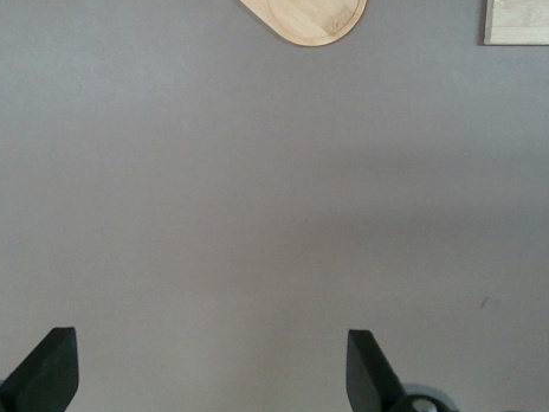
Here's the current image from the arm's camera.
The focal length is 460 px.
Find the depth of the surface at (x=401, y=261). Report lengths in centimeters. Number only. 67.0
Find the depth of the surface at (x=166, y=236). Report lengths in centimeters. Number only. 64.4
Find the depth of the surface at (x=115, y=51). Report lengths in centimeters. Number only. 58.6
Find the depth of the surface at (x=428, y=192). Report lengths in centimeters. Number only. 65.0
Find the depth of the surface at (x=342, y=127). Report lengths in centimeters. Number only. 62.4
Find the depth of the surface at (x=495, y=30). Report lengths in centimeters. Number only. 59.0
